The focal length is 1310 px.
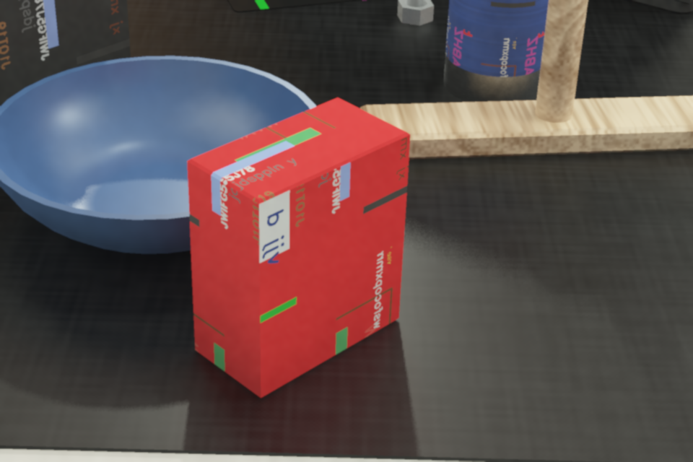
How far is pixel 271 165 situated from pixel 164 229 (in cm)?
6.5

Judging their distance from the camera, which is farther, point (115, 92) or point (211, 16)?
point (211, 16)

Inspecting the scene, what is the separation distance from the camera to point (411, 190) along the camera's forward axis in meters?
0.519

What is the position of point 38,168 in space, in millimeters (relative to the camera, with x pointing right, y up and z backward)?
(-117, 24, -500)

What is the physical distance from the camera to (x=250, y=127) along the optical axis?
1.727 feet

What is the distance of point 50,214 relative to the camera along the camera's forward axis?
1.447 feet

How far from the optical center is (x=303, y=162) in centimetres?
39.0

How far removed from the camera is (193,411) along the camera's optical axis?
1.328 ft

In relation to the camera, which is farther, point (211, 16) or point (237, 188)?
point (211, 16)

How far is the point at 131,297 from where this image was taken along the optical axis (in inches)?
17.86

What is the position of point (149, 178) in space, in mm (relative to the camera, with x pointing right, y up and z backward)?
(-77, 20, -514)

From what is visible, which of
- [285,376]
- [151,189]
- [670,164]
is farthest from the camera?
[670,164]

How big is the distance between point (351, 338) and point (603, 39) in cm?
28.0

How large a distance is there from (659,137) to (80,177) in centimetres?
23.7

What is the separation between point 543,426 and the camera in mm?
404

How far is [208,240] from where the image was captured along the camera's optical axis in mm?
398

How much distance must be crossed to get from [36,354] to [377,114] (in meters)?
0.188

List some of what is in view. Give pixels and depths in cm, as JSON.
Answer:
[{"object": "nut", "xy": [415, 11], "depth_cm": 65.0}, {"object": "box", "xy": [297, 242], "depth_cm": 39.0}]
